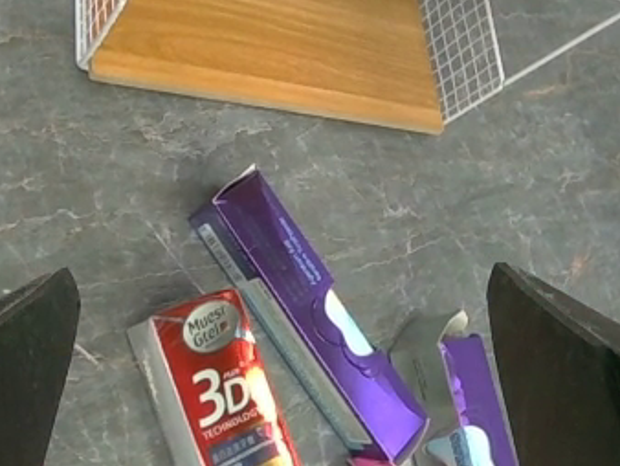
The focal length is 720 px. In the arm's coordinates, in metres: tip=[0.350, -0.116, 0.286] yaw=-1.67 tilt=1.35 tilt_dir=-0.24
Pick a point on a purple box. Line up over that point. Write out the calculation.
Purple box: at (307, 305)
Spot straight below the gripper: (13, 428)
Error right in the image ≈ 0.146 m
Error up in the image ≈ 0.073 m
Image right, in the arm's axes = (cos(yaw), sin(yaw)) = (cos(-1.67), sin(-1.67)) = (-0.099, -0.995)
Image up, in the arm's axes = (-sin(yaw), cos(yaw)) = (0.995, -0.099)
Move = error right × image right + error up × image up = 0.146 × (-0.099, -0.995) + 0.073 × (0.995, -0.099) = (0.058, -0.152) m
Target = tip + move = (0.350, -0.116) + (0.058, -0.152) = (0.408, -0.268) m
Distance to move = √(0.058² + (-0.152)²) = 0.163 m
Lined up before the move (within 0.02 m)? 0.163 ≥ 0.02, so no
